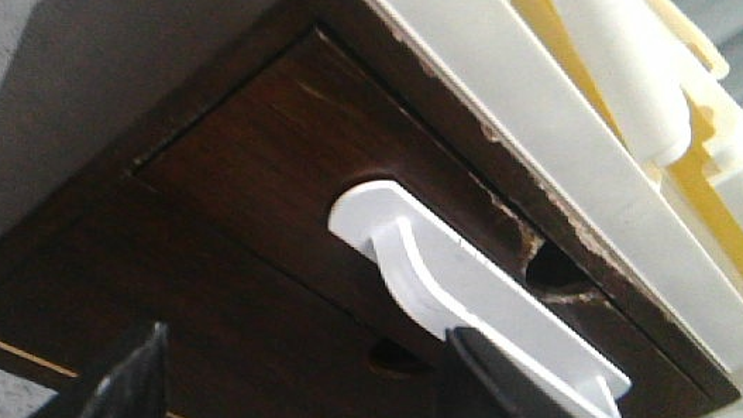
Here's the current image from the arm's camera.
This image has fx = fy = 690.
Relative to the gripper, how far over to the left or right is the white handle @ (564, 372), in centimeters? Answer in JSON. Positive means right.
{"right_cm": 11.6}

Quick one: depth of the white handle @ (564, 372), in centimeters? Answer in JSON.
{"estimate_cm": 31.1}

